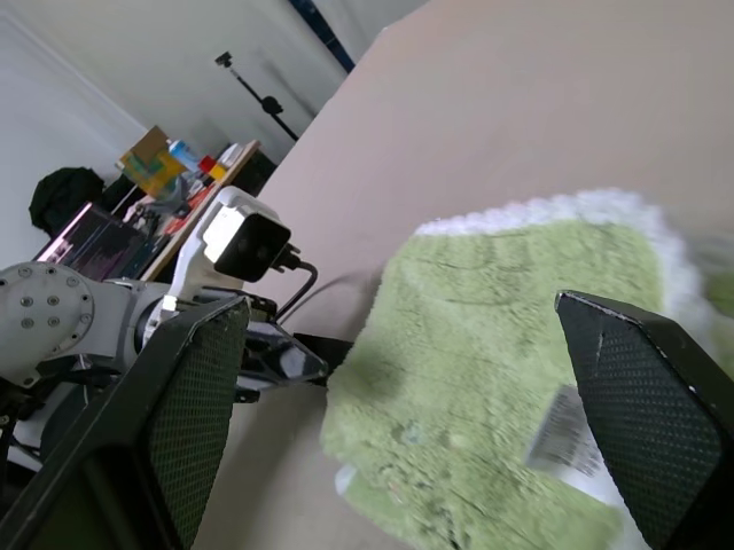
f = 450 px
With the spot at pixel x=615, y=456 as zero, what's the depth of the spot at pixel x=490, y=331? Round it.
9 cm

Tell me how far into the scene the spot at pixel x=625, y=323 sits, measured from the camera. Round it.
8 cm

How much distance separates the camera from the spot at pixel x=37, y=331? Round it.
25 cm

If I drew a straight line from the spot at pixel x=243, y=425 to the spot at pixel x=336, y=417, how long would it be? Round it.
13 cm

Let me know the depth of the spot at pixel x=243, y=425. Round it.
32 cm

